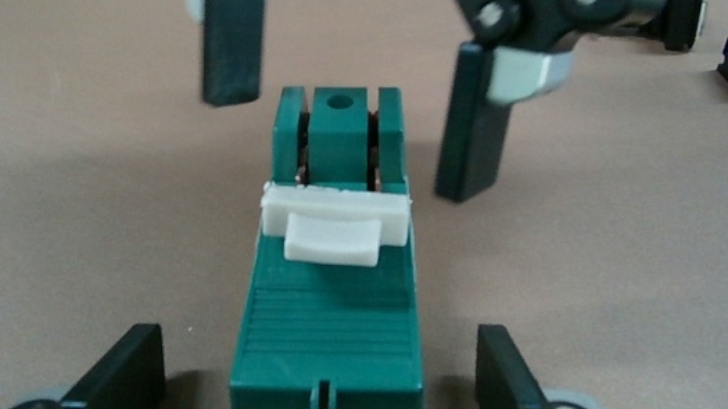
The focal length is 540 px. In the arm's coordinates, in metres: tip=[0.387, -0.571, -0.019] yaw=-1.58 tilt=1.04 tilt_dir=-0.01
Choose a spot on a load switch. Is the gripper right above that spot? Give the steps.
Load switch: at (327, 307)
Spot straight below the gripper: (318, 357)
Gap right in the picture: about 0.005 m
Gap up in the picture: about -0.011 m (measured parallel to the ground, though from here the point appears above the landing spot)
Picture right, in the arm's axes = (cos(yaw), sin(yaw)) = (cos(-1.58), sin(-1.58)) = (-0.009, -1.000)
Picture up, in the arm's axes = (-sin(yaw), cos(yaw)) = (1.000, -0.009)
Move = gap right * picture right + gap up * picture up = 0.005 * (-0.009, -1.000) + (-0.011) * (1.000, -0.009) = (-0.011, -0.005) m
New position = tip + move = (0.387, -0.571) + (-0.011, -0.005) = (0.376, -0.576) m
Length of the move = sqrt((-0.011)^2 + (-0.005)^2) = 0.012 m
Lined up (within 0.02 m)? 0.012 < 0.02, so yes
